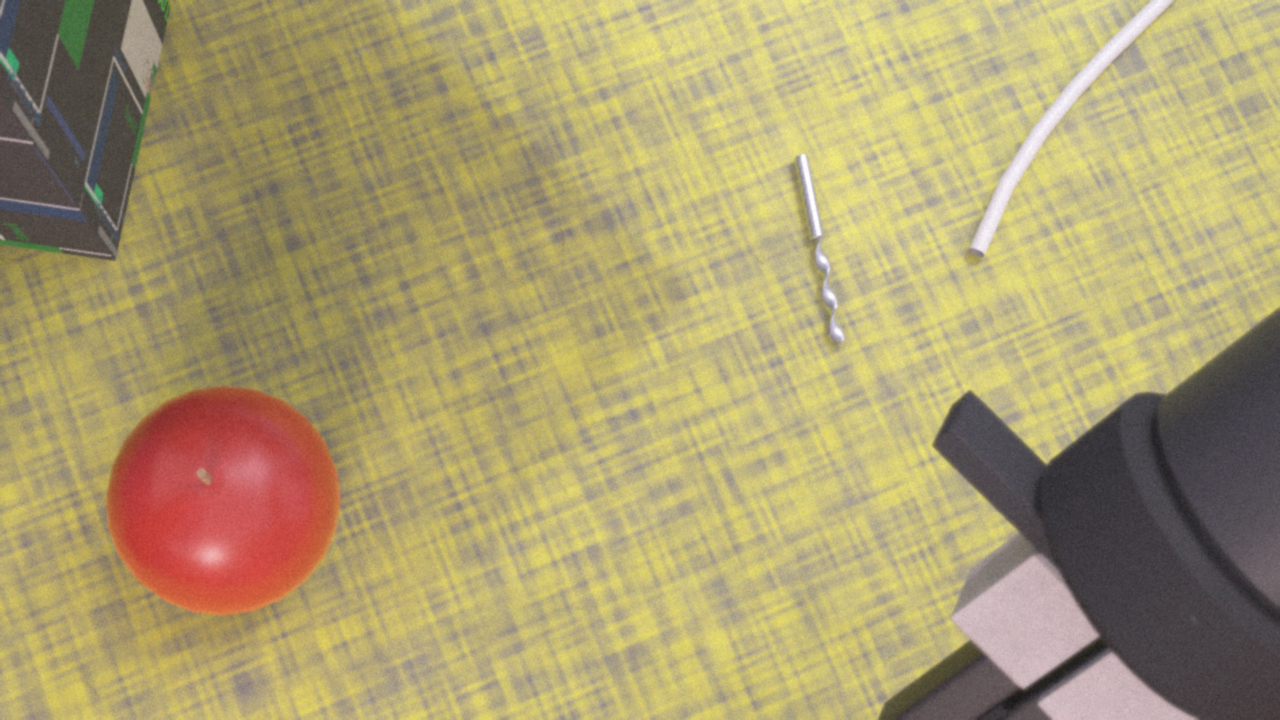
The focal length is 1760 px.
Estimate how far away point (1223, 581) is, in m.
0.309
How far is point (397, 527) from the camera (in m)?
0.540
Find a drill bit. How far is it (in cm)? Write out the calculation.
Pixel: (817, 241)
Endpoints: (800, 155), (838, 342)
Size in the image = sqrt((838 - 800)^2 + (342 - 155)^2) = 191 px
True size: about 6.4 cm
Distance from the camera = focal length * true size / size in the image = 1760 * 6.4 / 191 = 59.0 cm
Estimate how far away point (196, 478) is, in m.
0.478
